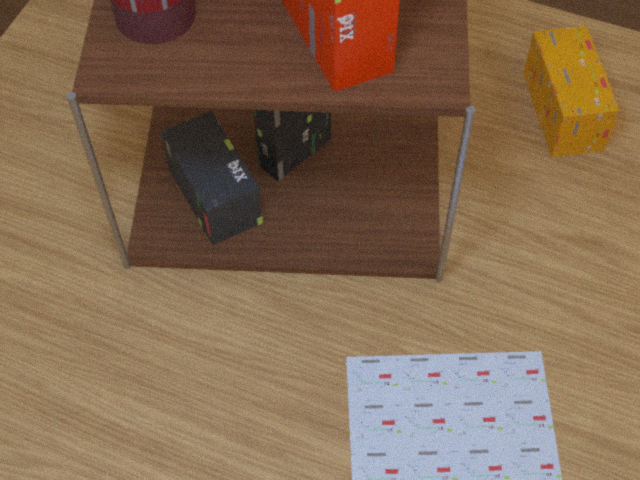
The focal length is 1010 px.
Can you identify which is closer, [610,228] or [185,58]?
[185,58]

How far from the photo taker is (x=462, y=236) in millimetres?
1166

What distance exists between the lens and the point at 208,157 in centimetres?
112.6

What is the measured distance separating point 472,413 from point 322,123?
379mm

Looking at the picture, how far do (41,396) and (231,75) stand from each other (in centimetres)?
40.9

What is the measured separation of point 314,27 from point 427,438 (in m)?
0.433

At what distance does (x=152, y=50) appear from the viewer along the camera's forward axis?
925mm

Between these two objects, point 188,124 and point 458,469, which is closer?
point 458,469

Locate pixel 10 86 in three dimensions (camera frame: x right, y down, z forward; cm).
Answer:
(-39.6, -19.6, 129.1)

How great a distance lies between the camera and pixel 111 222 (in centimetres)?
106.3

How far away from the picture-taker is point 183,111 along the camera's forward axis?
1.254 metres

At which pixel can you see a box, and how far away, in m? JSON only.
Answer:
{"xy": [570, 91], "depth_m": 1.179}

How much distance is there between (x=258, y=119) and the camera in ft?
3.690

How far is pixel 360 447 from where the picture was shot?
103.0cm

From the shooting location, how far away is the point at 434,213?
3.839 ft

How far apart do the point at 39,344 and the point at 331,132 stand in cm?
42.5

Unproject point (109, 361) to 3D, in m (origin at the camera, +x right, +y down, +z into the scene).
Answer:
(-0.226, 0.130, 1.083)

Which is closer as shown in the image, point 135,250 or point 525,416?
point 525,416
